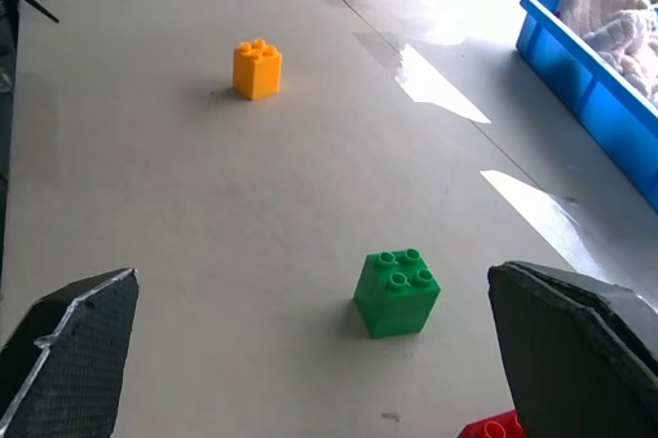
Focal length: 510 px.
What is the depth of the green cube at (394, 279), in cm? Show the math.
True size: about 4.4 cm
Opposite edges: (390, 251), (403, 333)
Apparent size = sqrt((403 - 390)^2 + (333 - 251)^2) = 83 px
Distance = focal length * true size / apparent size = 510 * 4.4 / 83 = 27.0 cm
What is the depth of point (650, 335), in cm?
6.5
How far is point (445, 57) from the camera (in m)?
0.533
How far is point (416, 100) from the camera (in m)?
0.459
